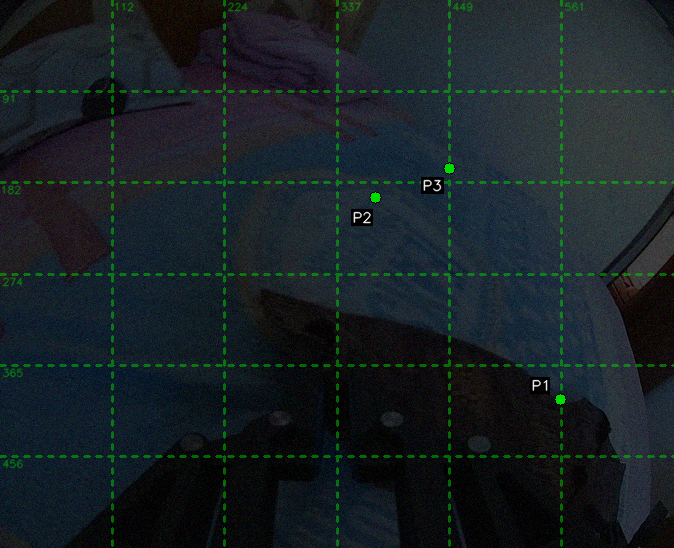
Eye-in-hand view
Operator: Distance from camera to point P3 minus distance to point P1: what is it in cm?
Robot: 33.6 cm more distance.
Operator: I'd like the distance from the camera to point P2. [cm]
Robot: The depth is 34.0 cm.
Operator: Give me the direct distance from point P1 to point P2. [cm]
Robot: Approximately 35.3 cm.
